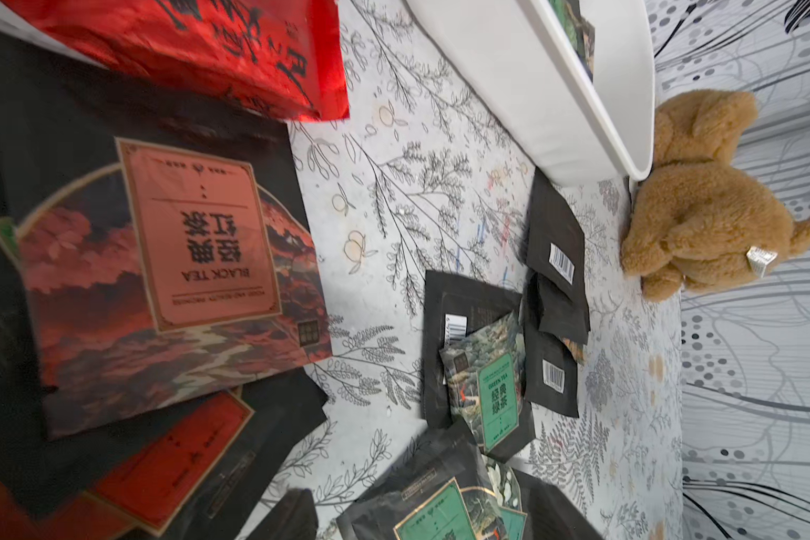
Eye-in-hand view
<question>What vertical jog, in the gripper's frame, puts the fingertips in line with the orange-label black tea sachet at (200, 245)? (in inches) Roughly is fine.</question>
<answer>up 2 in</answer>
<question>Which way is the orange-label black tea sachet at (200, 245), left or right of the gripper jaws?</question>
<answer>left</answer>
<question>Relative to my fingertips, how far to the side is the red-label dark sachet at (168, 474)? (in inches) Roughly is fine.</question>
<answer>left 3 in</answer>
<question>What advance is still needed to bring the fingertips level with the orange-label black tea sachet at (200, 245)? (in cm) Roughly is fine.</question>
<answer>4 cm</answer>
